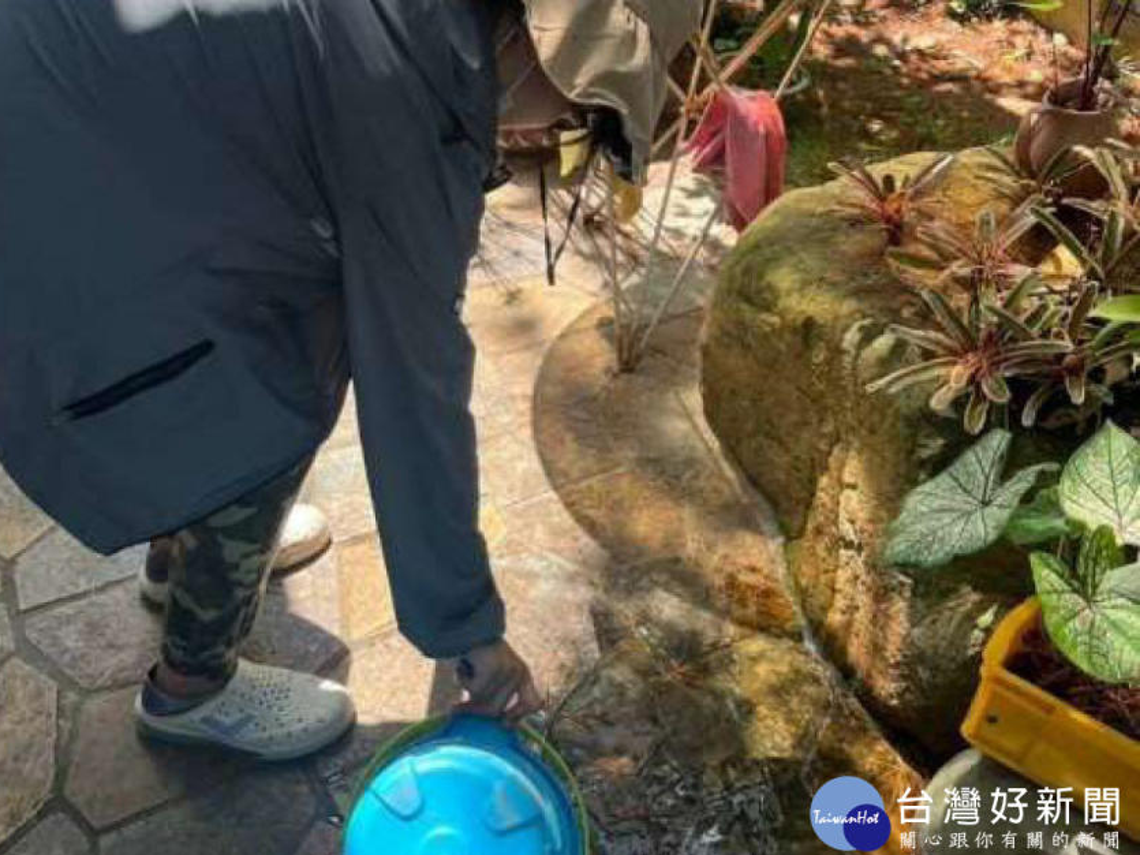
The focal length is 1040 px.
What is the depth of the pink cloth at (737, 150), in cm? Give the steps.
Endpoints: (737, 86), (737, 231)
Physical span: about 33.9 cm
Span in pixels = 231 - 86 = 145 px
Distance = focal length * physical span / span in pixels = 1040 * 33.9 / 145 = 243.1 cm
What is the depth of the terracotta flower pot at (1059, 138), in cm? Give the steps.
Endpoints: (1071, 79), (1071, 196)
Physical span: about 27.8 cm
Span in pixels = 196 - 79 = 117 px
Distance = focal length * physical span / span in pixels = 1040 * 27.8 / 117 = 247.1 cm
